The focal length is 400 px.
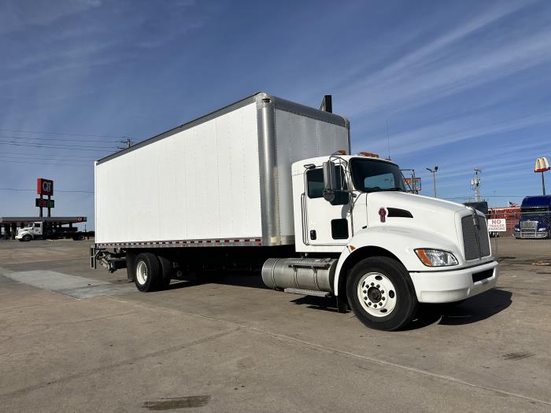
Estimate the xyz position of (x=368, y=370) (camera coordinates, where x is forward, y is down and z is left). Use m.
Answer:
(4.09, 1.67, -0.95)

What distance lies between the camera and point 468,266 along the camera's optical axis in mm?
5332

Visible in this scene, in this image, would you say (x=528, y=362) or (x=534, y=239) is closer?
(x=528, y=362)

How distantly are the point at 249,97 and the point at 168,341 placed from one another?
4.38 m

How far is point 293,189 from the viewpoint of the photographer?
726 cm

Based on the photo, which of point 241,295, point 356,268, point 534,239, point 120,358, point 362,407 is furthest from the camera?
point 534,239

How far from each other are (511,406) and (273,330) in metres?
3.28

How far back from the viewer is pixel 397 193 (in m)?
6.29

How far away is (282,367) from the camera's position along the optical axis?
169 inches

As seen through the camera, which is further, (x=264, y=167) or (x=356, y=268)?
(x=264, y=167)

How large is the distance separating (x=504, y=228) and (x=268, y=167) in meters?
13.9

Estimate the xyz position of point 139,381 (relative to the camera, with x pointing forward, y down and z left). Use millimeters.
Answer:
(4055, 1764, 1365)

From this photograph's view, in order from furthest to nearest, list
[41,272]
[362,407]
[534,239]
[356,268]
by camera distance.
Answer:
1. [534,239]
2. [41,272]
3. [356,268]
4. [362,407]

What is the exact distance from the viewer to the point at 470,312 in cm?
644

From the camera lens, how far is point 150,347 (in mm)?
5266

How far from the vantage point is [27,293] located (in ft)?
35.4

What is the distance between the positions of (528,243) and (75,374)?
23.6 meters

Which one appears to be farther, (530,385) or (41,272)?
(41,272)

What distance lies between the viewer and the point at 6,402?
145 inches

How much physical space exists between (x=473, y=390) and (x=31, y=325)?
22.3 ft

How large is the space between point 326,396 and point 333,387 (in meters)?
0.21

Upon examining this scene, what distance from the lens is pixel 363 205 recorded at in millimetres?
6211

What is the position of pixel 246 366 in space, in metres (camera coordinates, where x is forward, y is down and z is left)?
(4.38, 1.73, 0.31)
